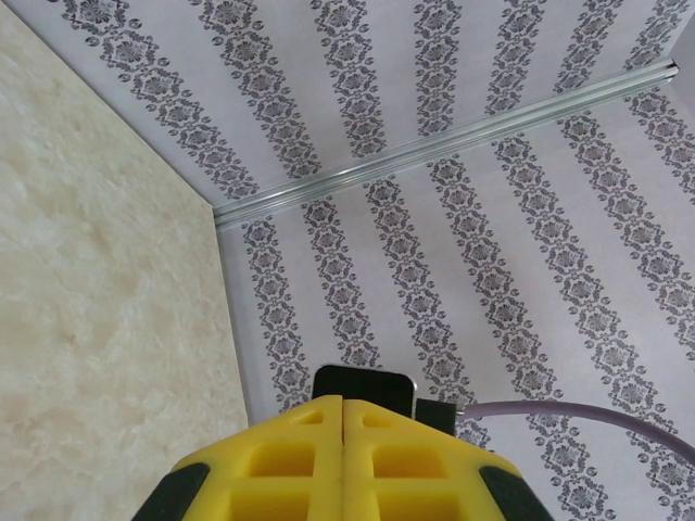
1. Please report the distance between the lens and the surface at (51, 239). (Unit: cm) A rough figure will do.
Its depth is about 40 cm.
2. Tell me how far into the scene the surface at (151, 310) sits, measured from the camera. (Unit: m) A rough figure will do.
Estimated at 0.53 m.
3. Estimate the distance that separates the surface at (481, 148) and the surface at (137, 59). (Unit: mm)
Approximately 627 mm.
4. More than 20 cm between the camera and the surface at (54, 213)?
yes
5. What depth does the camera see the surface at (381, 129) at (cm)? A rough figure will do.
I'd estimate 80 cm.
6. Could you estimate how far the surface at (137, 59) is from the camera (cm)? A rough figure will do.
The camera is 54 cm from the surface at (137, 59).
